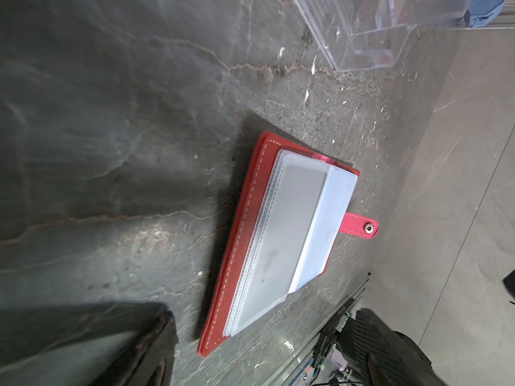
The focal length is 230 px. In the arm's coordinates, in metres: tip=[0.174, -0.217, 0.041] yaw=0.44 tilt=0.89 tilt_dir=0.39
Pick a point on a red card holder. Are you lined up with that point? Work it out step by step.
Red card holder: pixel (272, 143)
Going straight down, the gripper lands at: (224, 294)
Error right in the image ≈ 0.031 m
Error up in the image ≈ 0.061 m
Image right, in the arm's axes = (cos(yaw), sin(yaw)) = (cos(0.44), sin(0.44)) = (0.905, 0.426)
Image up, in the arm's axes = (-sin(yaw), cos(yaw)) = (-0.426, 0.905)
Move = error right · image right + error up · image up = 0.031 · (0.905, 0.426) + 0.061 · (-0.426, 0.905) = (0.002, 0.068) m
Target = tip + move = (0.174, -0.217) + (0.002, 0.068) = (0.176, -0.149) m
Length of the move = √(0.002² + 0.068²) = 0.068 m
Lined up (within 0.02 m)? 0.068 ≥ 0.02, so no
